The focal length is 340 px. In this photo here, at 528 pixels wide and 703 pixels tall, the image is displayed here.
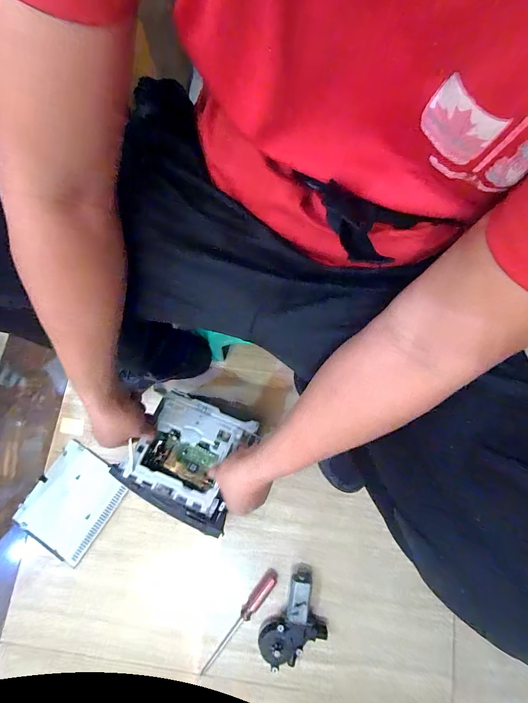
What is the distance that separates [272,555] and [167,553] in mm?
203

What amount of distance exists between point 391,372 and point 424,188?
5.50 inches

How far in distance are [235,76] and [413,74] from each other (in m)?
0.10

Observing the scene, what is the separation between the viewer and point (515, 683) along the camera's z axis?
1.957 ft

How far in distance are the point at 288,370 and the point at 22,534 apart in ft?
1.95

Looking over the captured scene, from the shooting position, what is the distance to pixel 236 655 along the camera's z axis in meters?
0.60

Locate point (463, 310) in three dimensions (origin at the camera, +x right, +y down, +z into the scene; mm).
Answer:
(128, -27, 218)

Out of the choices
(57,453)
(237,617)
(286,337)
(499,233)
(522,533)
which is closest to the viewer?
(499,233)

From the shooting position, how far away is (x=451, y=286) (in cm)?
22.3

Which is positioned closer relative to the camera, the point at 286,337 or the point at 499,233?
the point at 499,233

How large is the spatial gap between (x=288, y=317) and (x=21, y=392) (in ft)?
2.06

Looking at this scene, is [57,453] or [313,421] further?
[57,453]

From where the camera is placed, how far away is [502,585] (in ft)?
0.86

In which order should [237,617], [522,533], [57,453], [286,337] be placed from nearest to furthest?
1. [522,533]
2. [286,337]
3. [237,617]
4. [57,453]

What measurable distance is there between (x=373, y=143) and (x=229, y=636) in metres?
0.77

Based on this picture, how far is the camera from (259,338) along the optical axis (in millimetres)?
394

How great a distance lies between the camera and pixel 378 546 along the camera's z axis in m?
0.65

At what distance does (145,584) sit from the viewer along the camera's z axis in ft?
2.10

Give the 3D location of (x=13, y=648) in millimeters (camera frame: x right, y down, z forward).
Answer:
(-445, 527, 600)

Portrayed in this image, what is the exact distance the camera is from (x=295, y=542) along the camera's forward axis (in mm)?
649

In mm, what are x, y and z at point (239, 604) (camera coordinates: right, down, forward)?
(-45, 465, 620)

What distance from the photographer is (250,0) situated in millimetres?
164

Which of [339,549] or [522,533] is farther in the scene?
[339,549]
